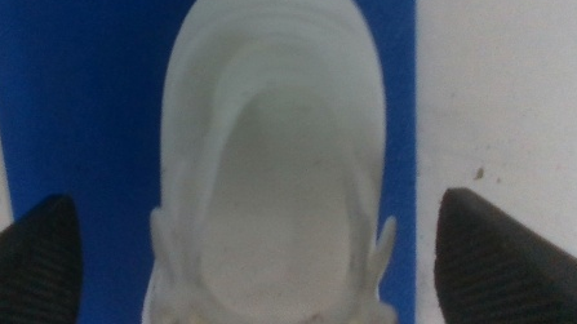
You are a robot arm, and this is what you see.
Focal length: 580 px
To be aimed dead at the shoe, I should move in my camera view up.
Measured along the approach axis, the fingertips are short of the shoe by 13 millimetres.
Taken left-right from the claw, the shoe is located 2 millimetres to the right.
